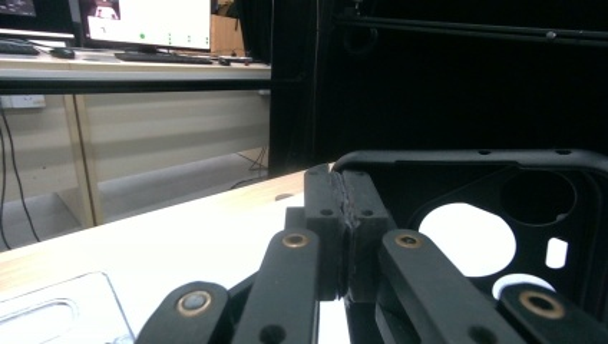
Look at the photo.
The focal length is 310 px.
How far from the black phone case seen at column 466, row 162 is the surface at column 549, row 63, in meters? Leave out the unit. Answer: 1.35
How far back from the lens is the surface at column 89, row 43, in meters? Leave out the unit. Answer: 1.46
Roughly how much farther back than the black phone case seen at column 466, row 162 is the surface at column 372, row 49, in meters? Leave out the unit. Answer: 1.43
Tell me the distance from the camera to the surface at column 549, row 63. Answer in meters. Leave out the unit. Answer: 1.11
